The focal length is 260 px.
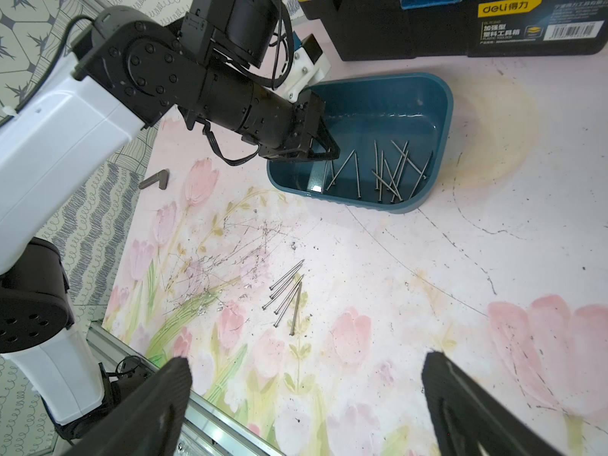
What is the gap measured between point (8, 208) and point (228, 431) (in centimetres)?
39.8

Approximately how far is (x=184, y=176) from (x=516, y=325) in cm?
65.6

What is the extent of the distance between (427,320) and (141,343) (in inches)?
22.94

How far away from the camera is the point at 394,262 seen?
0.340 m

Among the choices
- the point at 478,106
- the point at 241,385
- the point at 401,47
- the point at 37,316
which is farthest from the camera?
the point at 241,385

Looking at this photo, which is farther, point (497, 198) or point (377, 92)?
point (377, 92)

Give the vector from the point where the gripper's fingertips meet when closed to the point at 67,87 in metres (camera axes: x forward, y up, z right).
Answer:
(0.086, 0.143, -0.171)

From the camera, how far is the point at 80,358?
324 mm

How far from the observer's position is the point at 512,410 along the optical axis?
25.7cm

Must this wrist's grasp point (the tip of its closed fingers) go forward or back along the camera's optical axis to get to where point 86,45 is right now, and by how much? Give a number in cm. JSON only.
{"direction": "forward", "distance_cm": 9.0}

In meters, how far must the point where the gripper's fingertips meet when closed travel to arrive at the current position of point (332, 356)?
0.286

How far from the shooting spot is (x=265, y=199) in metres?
0.475

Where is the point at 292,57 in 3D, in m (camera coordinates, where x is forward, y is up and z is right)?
(0.268, 0.169, -0.013)

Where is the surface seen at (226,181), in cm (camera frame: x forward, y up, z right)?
(54.1, 9.3, -16.5)

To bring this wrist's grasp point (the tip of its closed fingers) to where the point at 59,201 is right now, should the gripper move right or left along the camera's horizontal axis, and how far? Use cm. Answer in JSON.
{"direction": "left", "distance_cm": 20.7}

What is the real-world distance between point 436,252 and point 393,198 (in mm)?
85

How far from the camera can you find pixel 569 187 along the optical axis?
269mm

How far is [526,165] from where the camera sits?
0.290m

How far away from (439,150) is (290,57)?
0.185 m

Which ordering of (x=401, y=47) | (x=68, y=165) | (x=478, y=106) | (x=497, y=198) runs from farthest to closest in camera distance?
(x=401, y=47)
(x=478, y=106)
(x=497, y=198)
(x=68, y=165)

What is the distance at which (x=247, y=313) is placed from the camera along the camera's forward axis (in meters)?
0.442

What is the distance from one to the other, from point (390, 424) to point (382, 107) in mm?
390

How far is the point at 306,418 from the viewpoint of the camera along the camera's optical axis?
355 mm

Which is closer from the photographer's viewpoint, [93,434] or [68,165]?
[93,434]

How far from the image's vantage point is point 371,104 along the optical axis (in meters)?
0.379

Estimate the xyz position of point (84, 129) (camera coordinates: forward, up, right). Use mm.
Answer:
(196, 71, -170)

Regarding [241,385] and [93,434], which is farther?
[241,385]
